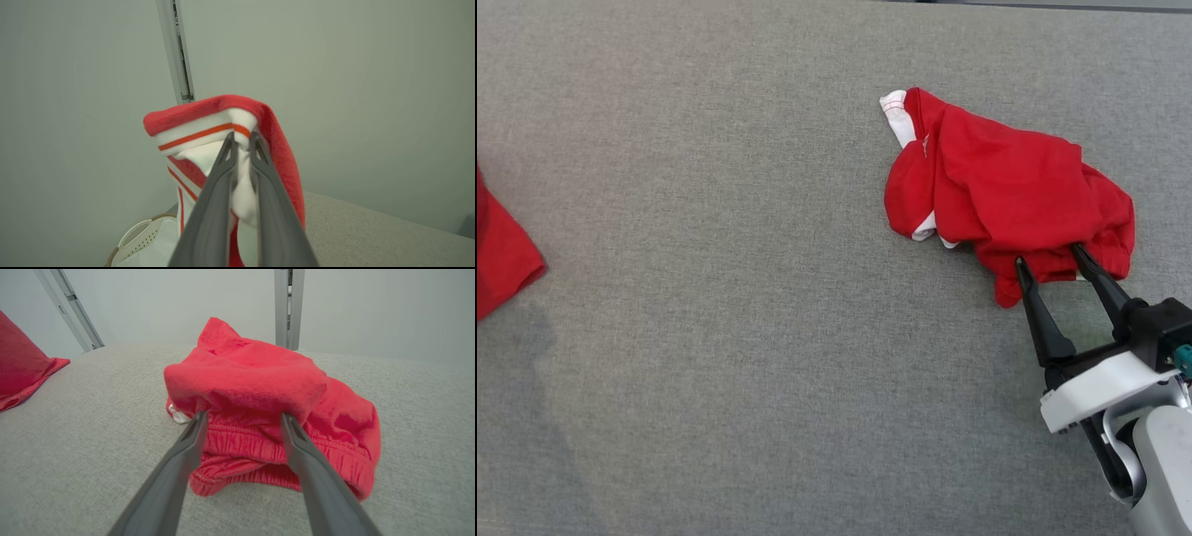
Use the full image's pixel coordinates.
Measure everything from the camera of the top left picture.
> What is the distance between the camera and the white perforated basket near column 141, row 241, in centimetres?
57.6 centimetres
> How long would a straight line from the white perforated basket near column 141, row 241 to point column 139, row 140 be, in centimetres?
33.1 centimetres
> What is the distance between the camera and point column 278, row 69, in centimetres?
57.3 centimetres
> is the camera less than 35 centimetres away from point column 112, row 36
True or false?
false
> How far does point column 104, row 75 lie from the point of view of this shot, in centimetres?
49.7 centimetres
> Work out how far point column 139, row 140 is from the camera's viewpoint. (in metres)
0.602 metres
